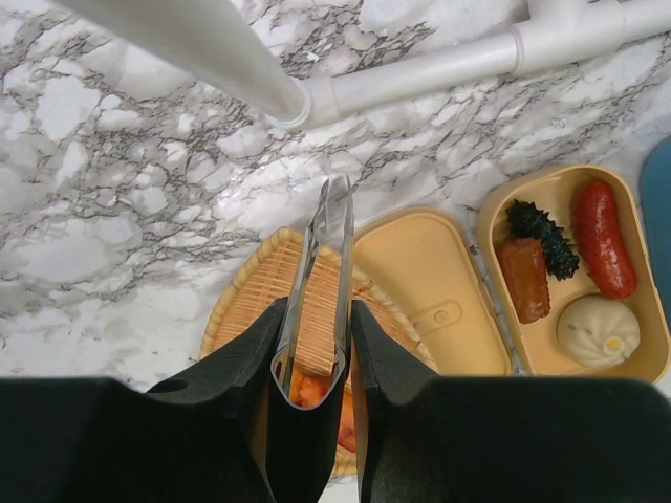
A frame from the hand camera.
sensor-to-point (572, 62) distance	28.6 centimeters.
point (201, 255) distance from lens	35.0 centimeters.
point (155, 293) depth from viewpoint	36.1 centimeters.
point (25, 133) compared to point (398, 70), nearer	Point (398, 70).
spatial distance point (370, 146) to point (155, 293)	22.5 centimeters.
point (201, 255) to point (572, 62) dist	31.9 centimeters.
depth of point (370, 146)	32.2 centimeters.
